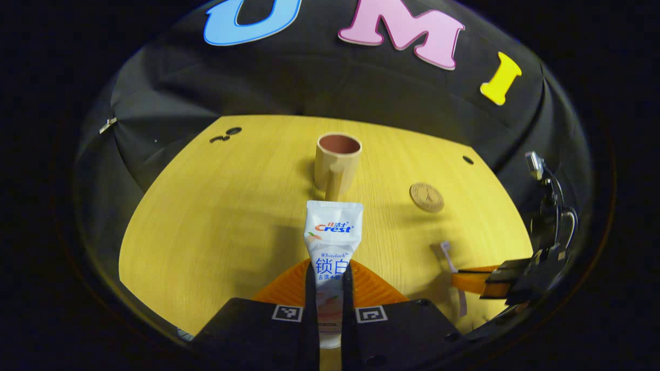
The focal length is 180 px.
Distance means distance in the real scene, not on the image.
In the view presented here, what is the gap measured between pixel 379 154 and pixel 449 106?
36.9 centimetres

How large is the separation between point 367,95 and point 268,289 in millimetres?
564

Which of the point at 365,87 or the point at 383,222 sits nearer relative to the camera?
the point at 383,222

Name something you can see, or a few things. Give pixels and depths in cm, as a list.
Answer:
- round coaster [426,197]: 34.4 cm
- beige cup [337,161]: 25.8 cm
- toothbrush [450,261]: 23.1 cm
- wooden desktop [219,215]: 26.0 cm
- white toothpaste tube [332,234]: 13.2 cm

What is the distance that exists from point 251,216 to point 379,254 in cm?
22.2

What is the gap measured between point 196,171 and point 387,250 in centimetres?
44.9

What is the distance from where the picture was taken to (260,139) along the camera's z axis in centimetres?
43.9

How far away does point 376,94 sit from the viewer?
0.455 meters

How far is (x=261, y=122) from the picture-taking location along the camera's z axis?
1.682 ft

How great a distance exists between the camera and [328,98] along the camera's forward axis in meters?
0.480

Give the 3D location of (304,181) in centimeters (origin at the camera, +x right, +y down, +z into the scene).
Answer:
(-5.1, -1.0, 34.3)

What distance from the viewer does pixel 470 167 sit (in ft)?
1.538

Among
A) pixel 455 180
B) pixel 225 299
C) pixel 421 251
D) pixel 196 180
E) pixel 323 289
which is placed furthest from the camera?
pixel 455 180

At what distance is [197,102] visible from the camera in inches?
16.68

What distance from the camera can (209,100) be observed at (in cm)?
43.6

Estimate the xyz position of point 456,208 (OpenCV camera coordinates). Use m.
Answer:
(0.301, 0.061, 0.329)

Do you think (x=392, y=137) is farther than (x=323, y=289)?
Yes

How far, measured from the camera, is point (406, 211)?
0.311m
